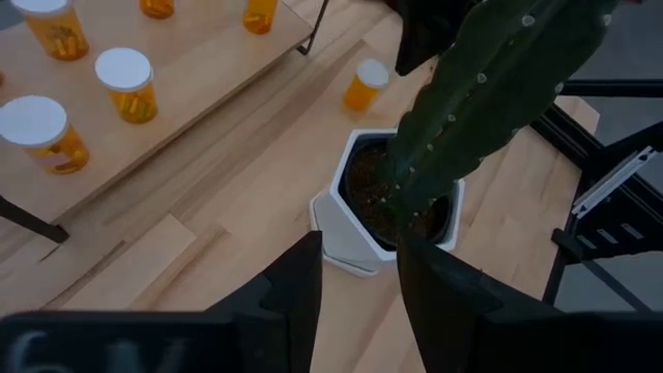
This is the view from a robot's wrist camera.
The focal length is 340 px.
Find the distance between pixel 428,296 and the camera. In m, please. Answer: The camera is 0.081 m from pixel 428,296.
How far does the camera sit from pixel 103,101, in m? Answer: Its depth is about 0.353 m.
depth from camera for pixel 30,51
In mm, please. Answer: Pixel 30,51 sits about 347 mm away.
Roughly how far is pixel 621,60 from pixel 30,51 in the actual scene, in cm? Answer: My estimate is 329.9 cm.
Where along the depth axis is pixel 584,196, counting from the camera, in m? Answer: The camera is 0.600 m from pixel 584,196.
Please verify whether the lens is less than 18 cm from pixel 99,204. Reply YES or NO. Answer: NO
